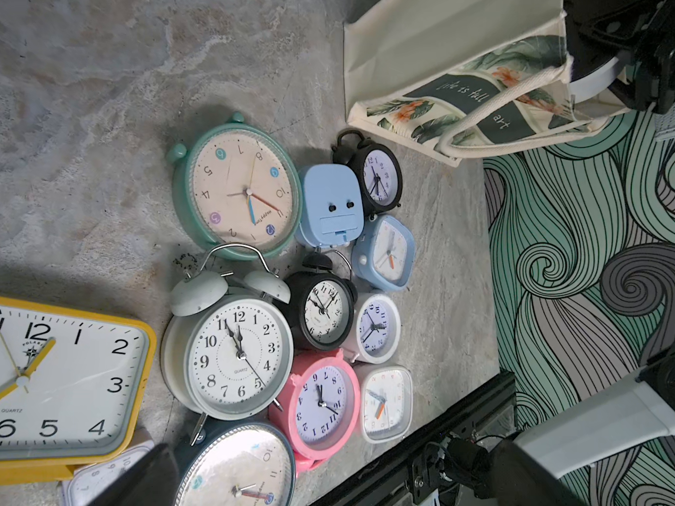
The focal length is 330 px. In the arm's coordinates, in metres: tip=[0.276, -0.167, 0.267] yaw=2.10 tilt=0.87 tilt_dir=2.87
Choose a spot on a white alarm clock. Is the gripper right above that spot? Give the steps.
White alarm clock: at (228, 338)
Where the gripper would land: (157, 354)
Gap right in the image ~ 0.057 m
Gap up in the image ~ 0.007 m
Image right, in the arm's axes = (cos(yaw), sin(yaw)) = (cos(2.10), sin(2.10)) = (-0.505, 0.863)
Image up, in the arm's axes = (-sin(yaw), cos(yaw)) = (-0.863, -0.505)
Move = gap right * image right + gap up * image up = 0.057 * (-0.505, 0.863) + 0.007 * (-0.863, -0.505) = (-0.035, 0.046) m
Target = tip + move = (0.276, -0.167) + (-0.035, 0.046) = (0.241, -0.121) m
Length of the move = sqrt((-0.035)**2 + 0.046**2) = 0.058 m
Lined up (within 0.02 m)? 0.058 >= 0.02, so no
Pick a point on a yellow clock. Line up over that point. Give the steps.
Yellow clock: at (9, 385)
Where the gripper would land: (157, 354)
Gap right in the image ~ -0.086 m
Gap up in the image ~ -0.010 m
Image right, in the arm's axes = (cos(yaw), sin(yaw)) = (cos(2.10), sin(2.10)) = (-0.505, 0.863)
Image up, in the arm's axes = (-sin(yaw), cos(yaw)) = (-0.863, -0.505)
Move = gap right * image right + gap up * image up = -0.086 * (-0.505, 0.863) + (-0.010) * (-0.863, -0.505) = (0.052, -0.069) m
Target = tip + move = (0.276, -0.167) + (0.052, -0.069) = (0.328, -0.236) m
Length of the move = sqrt(0.052**2 + (-0.069)**2) = 0.086 m
Lined up already (within 0.02 m)? 0.086 >= 0.02, so no
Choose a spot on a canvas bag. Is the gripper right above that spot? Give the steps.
Canvas bag: at (457, 59)
Where the gripper would land: (157, 354)
Gap right in the image ~ 0.242 m
Gap up in the image ~ 0.271 m
Image right, in the arm's axes = (cos(yaw), sin(yaw)) = (cos(2.10), sin(2.10)) = (-0.505, 0.863)
Image up, in the arm's axes = (-sin(yaw), cos(yaw)) = (-0.863, -0.505)
Move = gap right * image right + gap up * image up = 0.242 * (-0.505, 0.863) + 0.271 * (-0.863, -0.505) = (-0.356, 0.072) m
Target = tip + move = (0.276, -0.167) + (-0.356, 0.072) = (-0.080, -0.095) m
Length of the move = sqrt((-0.356)**2 + 0.072**2) = 0.363 m
Lined up (within 0.02 m)? 0.363 >= 0.02, so no
